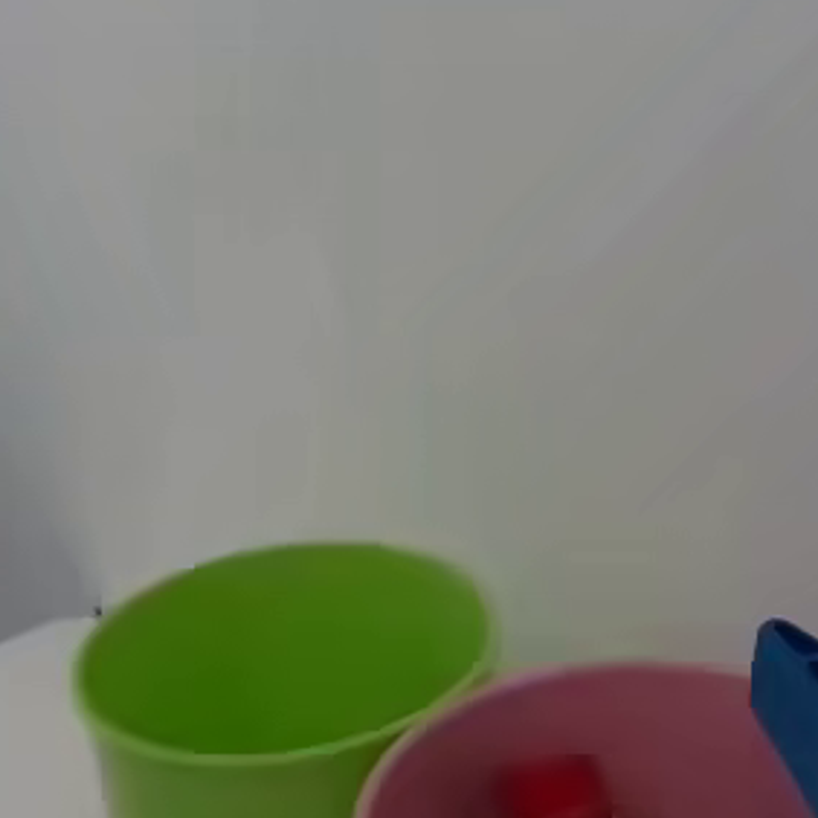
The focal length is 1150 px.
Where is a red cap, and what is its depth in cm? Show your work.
Location: (564, 796)
Edges: (505, 811), (604, 786)
Size in the image = √((604 − 505)² + (811 − 786)²) = 102 px
Real size ≈ 3.4 cm
Distance from the camera = focal length × real size ÷ size in the image = 1150 × 3.4 ÷ 102 = 38.3 cm
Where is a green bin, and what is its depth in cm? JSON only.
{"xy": [282, 706], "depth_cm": 50.9}
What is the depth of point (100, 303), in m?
0.85
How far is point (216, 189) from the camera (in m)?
0.70
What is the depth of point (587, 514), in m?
0.54
